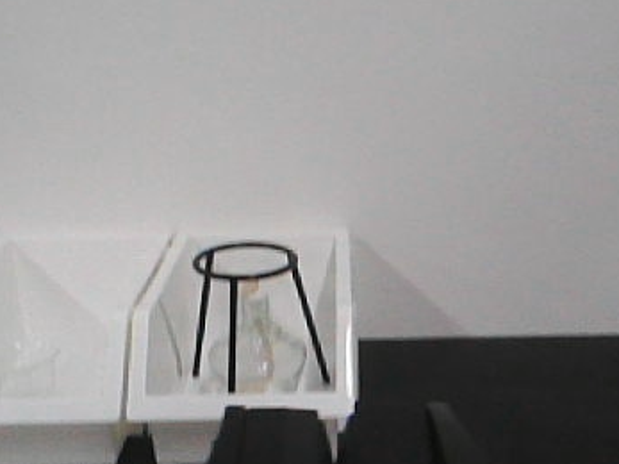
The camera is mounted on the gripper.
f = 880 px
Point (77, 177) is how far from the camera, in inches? 31.1
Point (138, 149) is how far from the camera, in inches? 30.7
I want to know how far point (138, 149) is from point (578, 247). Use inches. 15.9
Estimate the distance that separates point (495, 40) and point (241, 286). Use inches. 11.9
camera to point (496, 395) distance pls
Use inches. 28.5
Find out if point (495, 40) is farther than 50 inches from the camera Nope.
